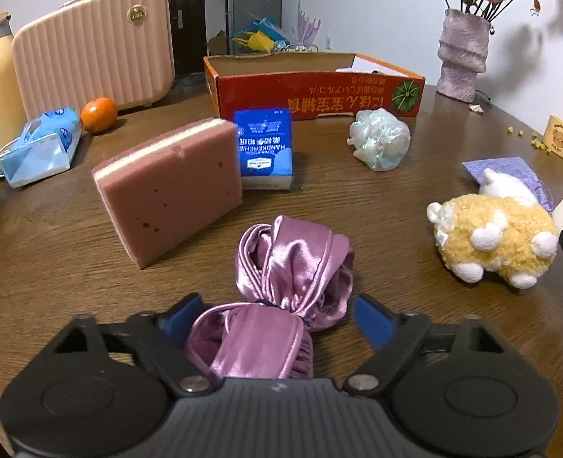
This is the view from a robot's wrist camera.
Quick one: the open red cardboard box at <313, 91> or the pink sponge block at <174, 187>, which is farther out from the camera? the open red cardboard box
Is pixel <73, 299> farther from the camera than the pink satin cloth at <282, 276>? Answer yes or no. yes
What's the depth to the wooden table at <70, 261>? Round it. 0.18 metres
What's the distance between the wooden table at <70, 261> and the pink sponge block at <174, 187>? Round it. 0.11 metres
